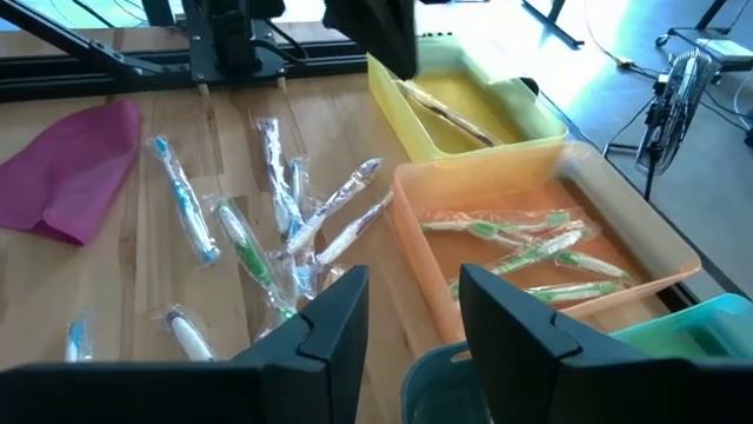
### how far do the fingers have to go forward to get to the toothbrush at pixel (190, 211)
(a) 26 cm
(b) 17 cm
a

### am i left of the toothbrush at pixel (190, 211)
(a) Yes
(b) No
b

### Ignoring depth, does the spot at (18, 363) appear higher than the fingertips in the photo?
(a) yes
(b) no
b

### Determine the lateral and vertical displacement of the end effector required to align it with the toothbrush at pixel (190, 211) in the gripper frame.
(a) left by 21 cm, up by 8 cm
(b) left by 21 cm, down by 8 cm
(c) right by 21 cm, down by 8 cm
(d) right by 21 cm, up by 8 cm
b

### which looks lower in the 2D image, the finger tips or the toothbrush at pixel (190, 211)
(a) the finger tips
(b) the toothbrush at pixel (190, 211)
a

